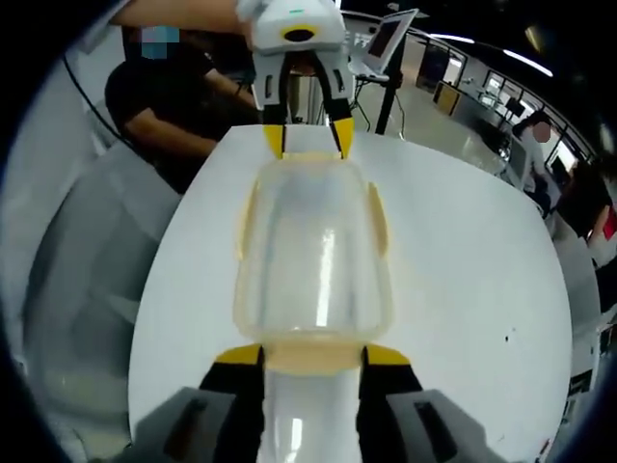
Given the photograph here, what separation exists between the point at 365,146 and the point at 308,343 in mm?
434

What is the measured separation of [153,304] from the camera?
0.688 feet

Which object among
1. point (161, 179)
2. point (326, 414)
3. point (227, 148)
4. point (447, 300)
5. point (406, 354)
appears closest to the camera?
point (326, 414)

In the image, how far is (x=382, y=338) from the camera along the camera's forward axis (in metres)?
0.209

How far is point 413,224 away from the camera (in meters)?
0.298

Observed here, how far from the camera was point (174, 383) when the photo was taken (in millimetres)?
162

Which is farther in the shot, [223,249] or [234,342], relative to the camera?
[223,249]

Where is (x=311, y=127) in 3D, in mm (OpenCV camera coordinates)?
(4, -298, 443)

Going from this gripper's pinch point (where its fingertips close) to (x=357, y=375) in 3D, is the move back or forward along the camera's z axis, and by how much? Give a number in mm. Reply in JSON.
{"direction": "forward", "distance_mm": 60}

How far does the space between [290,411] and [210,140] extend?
745mm

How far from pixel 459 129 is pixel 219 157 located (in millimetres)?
3972

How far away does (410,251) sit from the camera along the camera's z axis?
0.271m

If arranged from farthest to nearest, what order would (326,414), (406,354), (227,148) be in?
(227,148) → (406,354) → (326,414)

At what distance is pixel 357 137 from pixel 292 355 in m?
0.477

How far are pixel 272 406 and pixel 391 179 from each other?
404 mm

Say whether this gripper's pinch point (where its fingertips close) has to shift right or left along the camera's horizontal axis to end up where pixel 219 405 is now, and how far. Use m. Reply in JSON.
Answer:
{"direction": "left", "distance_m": 0.041}

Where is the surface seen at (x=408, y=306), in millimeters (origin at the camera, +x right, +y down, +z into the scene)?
(125, 76, 230)

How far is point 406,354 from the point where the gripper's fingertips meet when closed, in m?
0.146

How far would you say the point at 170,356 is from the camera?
0.588 feet

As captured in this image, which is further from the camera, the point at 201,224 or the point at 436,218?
the point at 436,218

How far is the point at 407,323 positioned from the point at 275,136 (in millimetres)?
262

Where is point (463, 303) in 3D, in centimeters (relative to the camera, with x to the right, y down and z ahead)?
(22.9, 8.4, 23.1)

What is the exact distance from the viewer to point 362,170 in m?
0.358

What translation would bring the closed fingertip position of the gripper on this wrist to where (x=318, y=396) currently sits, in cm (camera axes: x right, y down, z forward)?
(-0.2, 10.6, 4.7)

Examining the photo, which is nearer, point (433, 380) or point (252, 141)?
point (433, 380)

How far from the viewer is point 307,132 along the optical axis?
0.427 metres

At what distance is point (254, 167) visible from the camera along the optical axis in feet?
1.141
